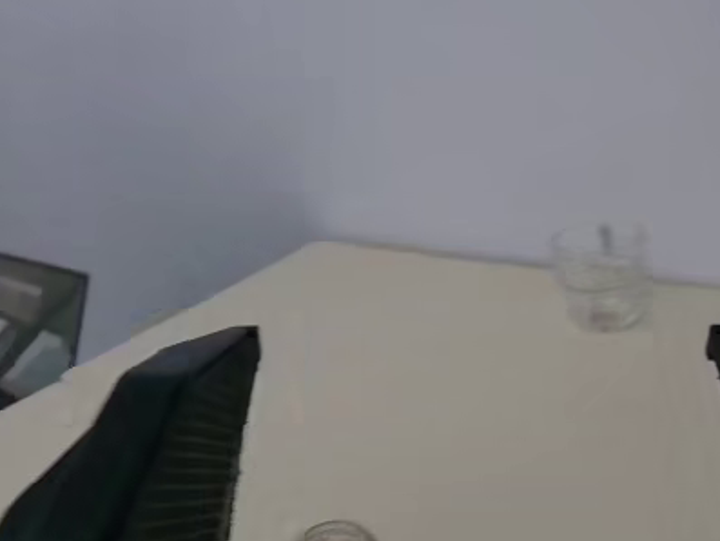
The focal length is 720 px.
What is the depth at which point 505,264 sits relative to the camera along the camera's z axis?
78.7 cm

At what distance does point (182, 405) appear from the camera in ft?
0.244

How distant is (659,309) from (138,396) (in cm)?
62.0

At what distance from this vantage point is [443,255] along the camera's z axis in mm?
862

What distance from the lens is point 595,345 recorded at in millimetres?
591

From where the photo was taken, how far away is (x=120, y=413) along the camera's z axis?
72mm

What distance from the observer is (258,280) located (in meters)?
0.920

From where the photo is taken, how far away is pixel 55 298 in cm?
103.0

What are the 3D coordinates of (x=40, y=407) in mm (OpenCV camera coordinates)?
(-321, 139, 738)

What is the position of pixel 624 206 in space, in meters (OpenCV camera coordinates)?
(0.255, -0.062, 0.675)

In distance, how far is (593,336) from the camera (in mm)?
605

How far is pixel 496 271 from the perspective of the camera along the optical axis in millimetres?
775

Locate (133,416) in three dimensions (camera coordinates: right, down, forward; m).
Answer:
(-0.022, 0.014, 0.071)

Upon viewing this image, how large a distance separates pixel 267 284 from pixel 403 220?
0.186 metres
